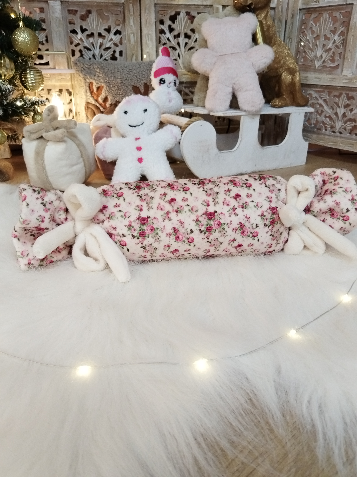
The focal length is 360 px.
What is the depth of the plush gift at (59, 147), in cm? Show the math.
Opposite edges: (52, 104), (52, 189)
Physical span ≈ 20.3 cm
Apparent span = 189 − 104 = 85 px
Distance from the camera = focal length × physical span / apparent span = 360 × 20.3 / 85 = 86.0 cm
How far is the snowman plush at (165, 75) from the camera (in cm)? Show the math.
Opposite edges: (162, 46), (175, 114)
Physical span ≈ 19.0 cm
Apparent span = √((175 − 162)² + (114 − 46)²) = 69 px
Distance from the camera = focal length × physical span / apparent span = 360 × 19.0 / 69 = 99.1 cm
